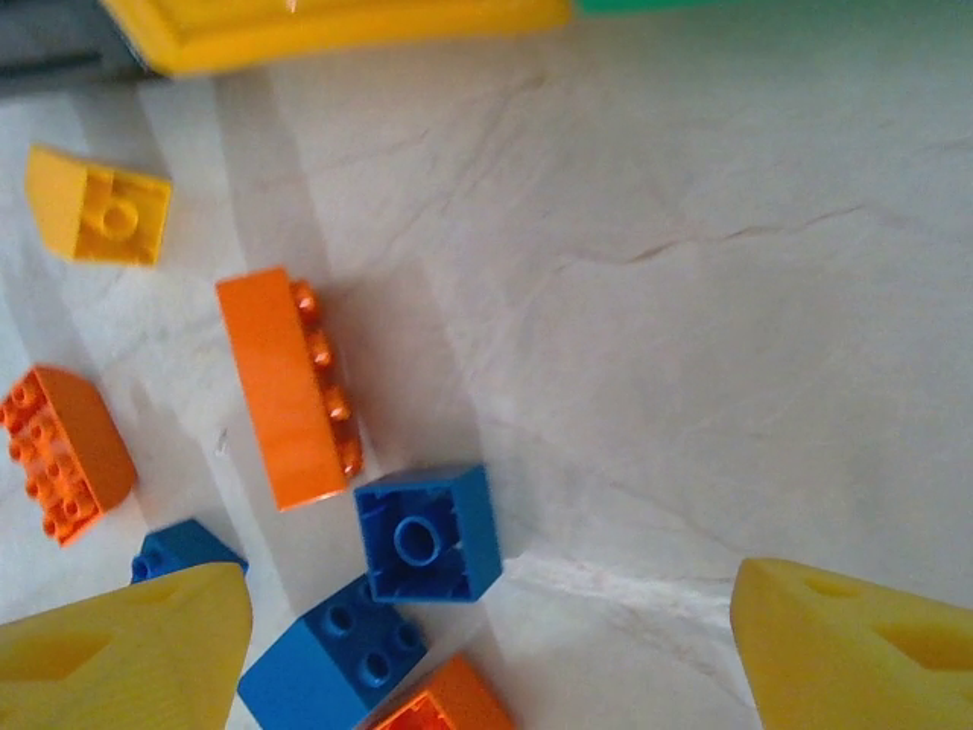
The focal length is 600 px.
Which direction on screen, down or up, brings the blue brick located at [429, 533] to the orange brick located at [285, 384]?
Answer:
up
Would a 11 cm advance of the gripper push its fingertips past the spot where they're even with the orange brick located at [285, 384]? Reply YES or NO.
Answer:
YES
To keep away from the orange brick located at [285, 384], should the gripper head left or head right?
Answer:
right
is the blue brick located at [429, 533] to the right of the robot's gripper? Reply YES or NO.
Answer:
NO
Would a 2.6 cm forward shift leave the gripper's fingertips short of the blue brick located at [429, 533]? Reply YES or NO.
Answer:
YES
